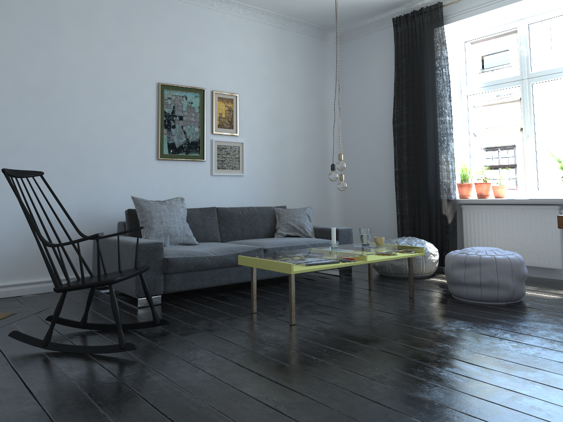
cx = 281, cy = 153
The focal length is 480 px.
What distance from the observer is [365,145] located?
6425 millimetres

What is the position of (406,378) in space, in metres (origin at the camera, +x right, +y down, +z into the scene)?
(0.56, 1.01, 2.18)

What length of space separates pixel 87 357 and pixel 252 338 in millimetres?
889

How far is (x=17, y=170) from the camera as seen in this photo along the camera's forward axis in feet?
9.69

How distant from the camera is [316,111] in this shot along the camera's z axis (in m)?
6.51

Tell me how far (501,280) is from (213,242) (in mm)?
2515

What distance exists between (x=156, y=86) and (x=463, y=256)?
338cm

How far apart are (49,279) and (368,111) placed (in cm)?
420

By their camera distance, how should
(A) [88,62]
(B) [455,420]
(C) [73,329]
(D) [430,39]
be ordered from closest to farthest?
(B) [455,420] → (C) [73,329] → (A) [88,62] → (D) [430,39]

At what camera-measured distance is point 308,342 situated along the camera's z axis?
8.93ft

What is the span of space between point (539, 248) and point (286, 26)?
3874 mm

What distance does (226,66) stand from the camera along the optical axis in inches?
223

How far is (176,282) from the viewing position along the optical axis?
3812 mm

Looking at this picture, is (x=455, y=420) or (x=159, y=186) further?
(x=159, y=186)

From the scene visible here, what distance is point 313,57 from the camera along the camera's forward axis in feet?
21.5

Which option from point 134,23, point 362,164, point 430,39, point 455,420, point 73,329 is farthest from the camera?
point 362,164

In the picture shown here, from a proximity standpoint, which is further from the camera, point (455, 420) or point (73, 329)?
point (73, 329)

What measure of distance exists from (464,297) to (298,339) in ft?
5.32

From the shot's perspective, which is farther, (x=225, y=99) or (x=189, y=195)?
(x=225, y=99)

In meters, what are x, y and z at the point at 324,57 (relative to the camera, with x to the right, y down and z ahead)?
(0.60, -1.32, 6.69)

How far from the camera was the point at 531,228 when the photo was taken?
474cm

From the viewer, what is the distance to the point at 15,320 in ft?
10.8

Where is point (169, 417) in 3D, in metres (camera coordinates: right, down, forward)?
(-0.42, 0.99, 1.82)
